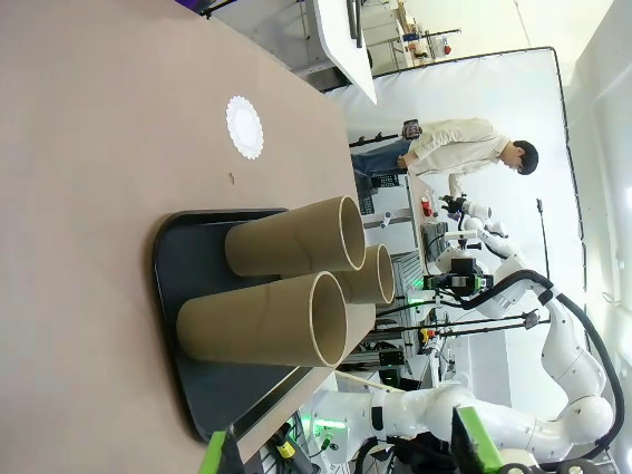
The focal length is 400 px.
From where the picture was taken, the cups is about 13 inches away.
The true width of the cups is 3 inches.
